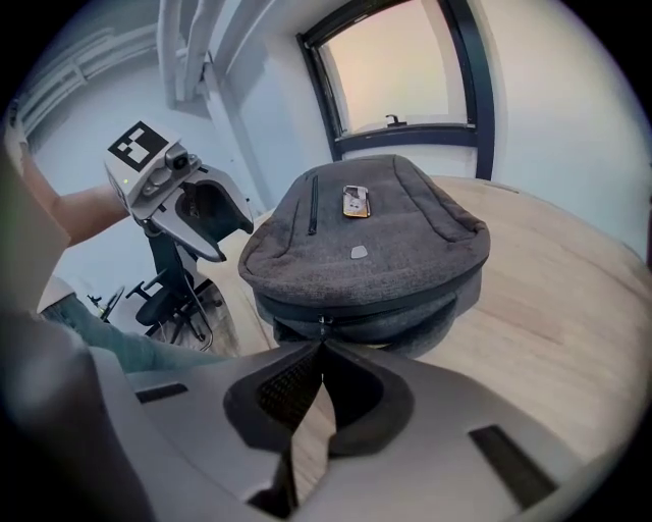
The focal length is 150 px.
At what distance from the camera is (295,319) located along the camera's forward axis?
126 millimetres

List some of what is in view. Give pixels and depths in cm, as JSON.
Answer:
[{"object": "main zipper", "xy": [387, 303], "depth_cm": 11.1}]

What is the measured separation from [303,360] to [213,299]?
1.824 metres

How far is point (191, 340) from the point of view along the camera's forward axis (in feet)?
3.560

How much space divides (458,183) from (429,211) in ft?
1.138

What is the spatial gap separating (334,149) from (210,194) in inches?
41.96

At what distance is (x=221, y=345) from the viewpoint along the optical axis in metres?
1.010

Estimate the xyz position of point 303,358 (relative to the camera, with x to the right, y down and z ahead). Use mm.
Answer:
(-13, 54, 80)

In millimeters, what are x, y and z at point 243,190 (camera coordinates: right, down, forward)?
(-771, -696, 1268)

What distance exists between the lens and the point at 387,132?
0.663 m

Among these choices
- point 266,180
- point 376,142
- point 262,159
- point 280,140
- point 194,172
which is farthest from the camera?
point 266,180

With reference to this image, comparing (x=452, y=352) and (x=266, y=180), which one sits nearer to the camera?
(x=452, y=352)

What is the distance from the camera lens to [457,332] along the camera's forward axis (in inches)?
4.08

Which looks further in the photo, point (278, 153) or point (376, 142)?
point (278, 153)

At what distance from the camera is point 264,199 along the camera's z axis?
4.538 ft

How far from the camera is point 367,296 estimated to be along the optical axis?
11.1 centimetres

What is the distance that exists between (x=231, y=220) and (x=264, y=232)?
0.055 m

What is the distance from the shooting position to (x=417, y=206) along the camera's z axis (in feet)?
0.669
